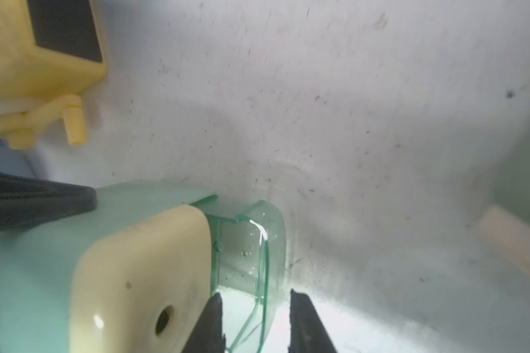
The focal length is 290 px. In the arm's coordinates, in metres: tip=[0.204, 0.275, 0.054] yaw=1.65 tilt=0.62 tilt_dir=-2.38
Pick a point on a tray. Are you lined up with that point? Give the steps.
Tray: pixel (260, 251)
Where the gripper would land if it went straight down: (284, 257)
Offset right in the image ≈ -0.012 m
Offset up in the image ≈ 0.001 m
Image right, in the arm's axes = (cos(yaw), sin(yaw)) = (cos(1.65), sin(1.65)) = (-0.079, 0.997)
Image up, in the arm's axes = (-sin(yaw), cos(yaw)) = (-0.997, -0.079)
Move = offset right * image right + offset up * image up = -0.012 * (-0.079, 0.997) + 0.001 * (-0.997, -0.079) = (0.000, -0.012) m
Goal = tip + move = (0.204, 0.275) + (0.000, -0.012) = (0.204, 0.263) m
Length of the move = sqrt(0.000^2 + (-0.012)^2) = 0.012 m
Lined up (within 0.02 m)? 0.012 < 0.02, so yes
